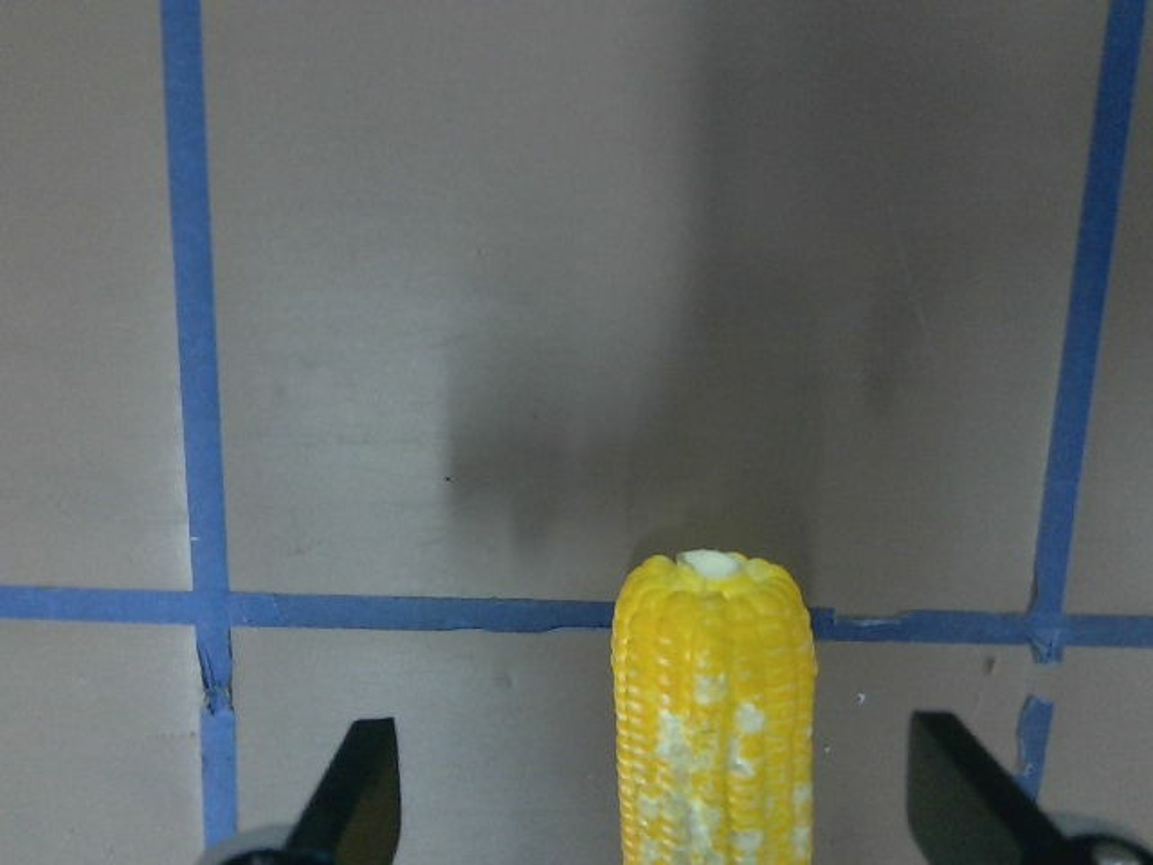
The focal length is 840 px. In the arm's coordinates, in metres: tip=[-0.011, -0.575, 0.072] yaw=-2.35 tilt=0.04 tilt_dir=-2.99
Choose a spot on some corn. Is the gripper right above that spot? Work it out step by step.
Corn: pixel (714, 665)
Going straight down, the gripper lands at: (629, 653)
Error right in the picture ≈ 0.018 m
Error up in the picture ≈ 0.001 m
Picture right, in the arm's axes = (cos(yaw), sin(yaw)) = (cos(-2.35), sin(-2.35)) = (-0.703, -0.711)
Picture up, in the arm's axes = (-sin(yaw), cos(yaw)) = (0.711, -0.703)
Move = error right × picture right + error up × picture up = 0.018 × (-0.703, -0.711) + 0.001 × (0.711, -0.703) = (-0.012, -0.014) m
New position = tip + move = (-0.011, -0.575) + (-0.012, -0.014) = (-0.023, -0.589) m
Length of the move = √((-0.012)² + (-0.014)²) = 0.018 m
Lined up (within 0.02 m)? 0.018 < 0.02, so yes
